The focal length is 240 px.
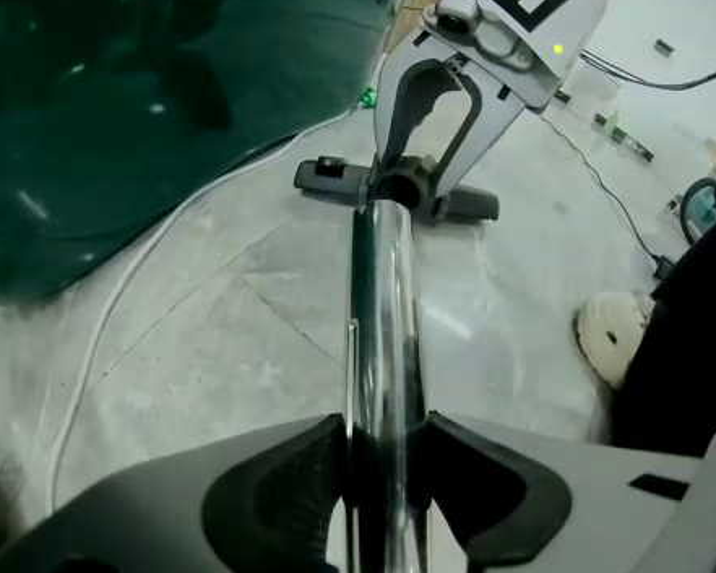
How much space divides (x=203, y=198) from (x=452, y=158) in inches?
12.11

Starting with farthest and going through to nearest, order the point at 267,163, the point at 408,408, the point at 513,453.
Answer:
the point at 267,163 → the point at 408,408 → the point at 513,453

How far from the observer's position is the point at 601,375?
0.189 m

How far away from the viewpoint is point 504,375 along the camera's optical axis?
0.194 metres

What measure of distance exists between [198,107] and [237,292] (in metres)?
0.215

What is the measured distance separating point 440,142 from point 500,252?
0.305m

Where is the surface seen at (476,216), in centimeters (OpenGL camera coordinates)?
(15.2, 9.2, -29.1)

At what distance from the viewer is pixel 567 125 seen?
34.96 inches

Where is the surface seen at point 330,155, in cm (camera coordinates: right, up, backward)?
(-4.7, 21.2, -37.1)

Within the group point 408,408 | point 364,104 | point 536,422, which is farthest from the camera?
point 364,104

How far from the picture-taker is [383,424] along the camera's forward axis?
3.64 inches

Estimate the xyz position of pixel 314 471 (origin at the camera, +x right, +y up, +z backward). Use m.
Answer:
(-0.017, -0.066, -0.075)

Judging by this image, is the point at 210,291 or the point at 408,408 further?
the point at 210,291

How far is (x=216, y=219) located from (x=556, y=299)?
42.6 cm

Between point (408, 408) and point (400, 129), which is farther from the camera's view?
point (400, 129)

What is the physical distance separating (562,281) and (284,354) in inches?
13.62

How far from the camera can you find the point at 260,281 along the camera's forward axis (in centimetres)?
23.3

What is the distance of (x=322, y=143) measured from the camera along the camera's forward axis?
15.41 inches

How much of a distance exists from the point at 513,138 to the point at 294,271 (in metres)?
0.703

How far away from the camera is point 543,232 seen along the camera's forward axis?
1.038 feet

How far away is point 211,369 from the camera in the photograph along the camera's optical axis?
18.4 centimetres

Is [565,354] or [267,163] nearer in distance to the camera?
[565,354]

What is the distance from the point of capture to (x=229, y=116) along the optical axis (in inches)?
10.13
